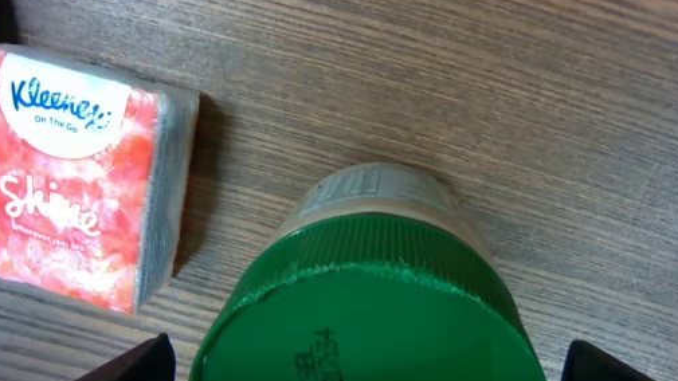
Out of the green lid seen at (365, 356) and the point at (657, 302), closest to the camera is the green lid seen at (365, 356).
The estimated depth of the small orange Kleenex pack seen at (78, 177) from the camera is 13.2 cm.
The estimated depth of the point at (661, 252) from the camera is 14.4 cm.
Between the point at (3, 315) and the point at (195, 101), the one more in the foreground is the point at (195, 101).
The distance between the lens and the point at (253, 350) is 7.5 cm.
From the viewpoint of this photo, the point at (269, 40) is 14.3 cm away.
